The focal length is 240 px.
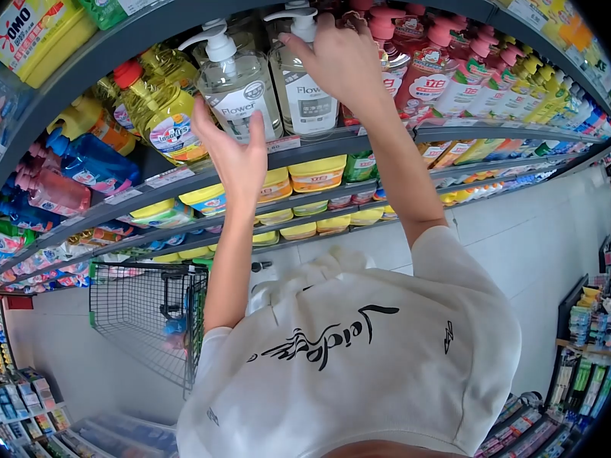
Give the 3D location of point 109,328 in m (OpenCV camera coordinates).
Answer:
(-1.040, 0.539, 0.842)

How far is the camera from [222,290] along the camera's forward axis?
0.333 metres

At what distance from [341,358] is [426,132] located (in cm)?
45.7

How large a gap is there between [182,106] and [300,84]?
16.8 centimetres

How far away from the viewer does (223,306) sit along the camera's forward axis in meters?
0.339

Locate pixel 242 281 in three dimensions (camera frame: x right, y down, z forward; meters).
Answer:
(-0.099, 0.084, 0.354)

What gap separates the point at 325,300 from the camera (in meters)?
0.399

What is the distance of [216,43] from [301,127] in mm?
199

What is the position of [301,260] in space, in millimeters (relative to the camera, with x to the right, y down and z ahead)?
(-21, 194, 1457)

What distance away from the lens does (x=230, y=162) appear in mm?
260

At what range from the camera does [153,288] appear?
1173 mm

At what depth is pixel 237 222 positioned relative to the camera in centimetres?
29.6

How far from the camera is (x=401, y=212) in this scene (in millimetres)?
350

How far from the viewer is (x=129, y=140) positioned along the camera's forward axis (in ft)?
1.283

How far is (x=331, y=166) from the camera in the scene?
57.1cm

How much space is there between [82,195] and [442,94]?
83.7cm
